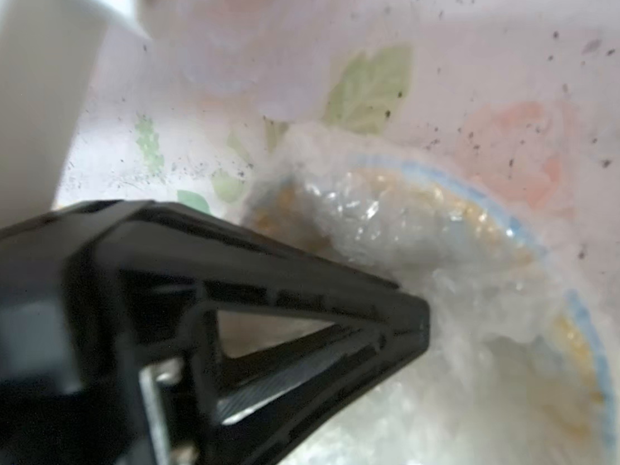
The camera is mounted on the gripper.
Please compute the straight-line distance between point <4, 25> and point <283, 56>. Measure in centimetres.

11.2

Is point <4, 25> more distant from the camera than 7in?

No

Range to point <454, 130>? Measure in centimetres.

13.3

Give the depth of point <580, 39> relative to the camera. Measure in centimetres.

10.9

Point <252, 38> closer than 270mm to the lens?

Yes

